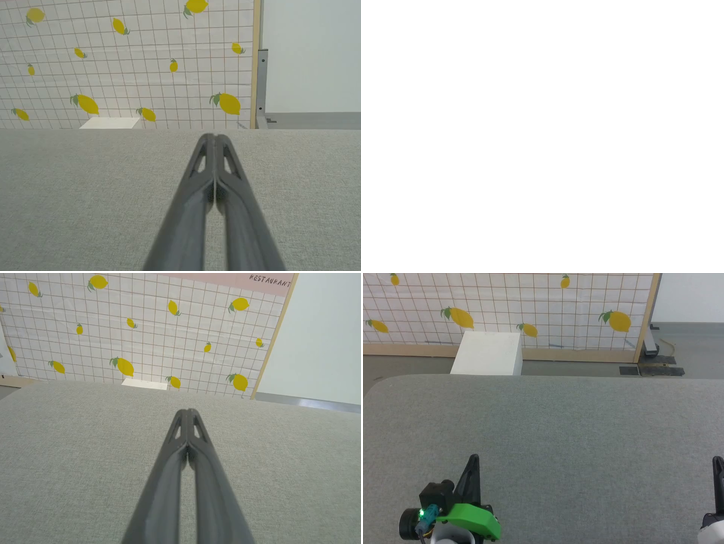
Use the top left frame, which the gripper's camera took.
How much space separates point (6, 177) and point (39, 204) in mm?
98

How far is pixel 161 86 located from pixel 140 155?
0.60m

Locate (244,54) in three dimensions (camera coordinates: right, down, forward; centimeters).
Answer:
(22.1, -28.0, 81.7)

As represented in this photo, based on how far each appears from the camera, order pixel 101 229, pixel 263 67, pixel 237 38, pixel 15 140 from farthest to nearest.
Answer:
1. pixel 263 67
2. pixel 237 38
3. pixel 15 140
4. pixel 101 229

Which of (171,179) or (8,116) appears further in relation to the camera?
(8,116)

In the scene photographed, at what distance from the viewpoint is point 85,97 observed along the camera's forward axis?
104.7 cm

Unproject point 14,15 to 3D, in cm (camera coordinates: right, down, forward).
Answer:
(-61.3, -44.3, 92.7)

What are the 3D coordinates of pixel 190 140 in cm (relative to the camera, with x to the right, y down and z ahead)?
(1.8, 0.8, 42.2)

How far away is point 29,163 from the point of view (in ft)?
1.33

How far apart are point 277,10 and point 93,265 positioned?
3.102ft

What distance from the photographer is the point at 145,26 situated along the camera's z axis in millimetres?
846

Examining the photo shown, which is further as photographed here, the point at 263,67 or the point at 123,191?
the point at 263,67

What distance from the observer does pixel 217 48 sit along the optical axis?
0.83m

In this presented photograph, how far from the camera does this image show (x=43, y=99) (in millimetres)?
1100

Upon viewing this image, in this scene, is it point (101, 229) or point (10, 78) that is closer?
point (101, 229)

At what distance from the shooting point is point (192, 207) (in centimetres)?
7.3

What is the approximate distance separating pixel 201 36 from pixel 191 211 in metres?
0.83

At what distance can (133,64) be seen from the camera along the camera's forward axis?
36.58 inches

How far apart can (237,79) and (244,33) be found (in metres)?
0.16

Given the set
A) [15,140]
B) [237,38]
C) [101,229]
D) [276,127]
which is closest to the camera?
[101,229]

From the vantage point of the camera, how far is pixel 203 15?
786 mm

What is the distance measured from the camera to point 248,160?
34.5cm

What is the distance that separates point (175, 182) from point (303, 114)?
93.3 centimetres
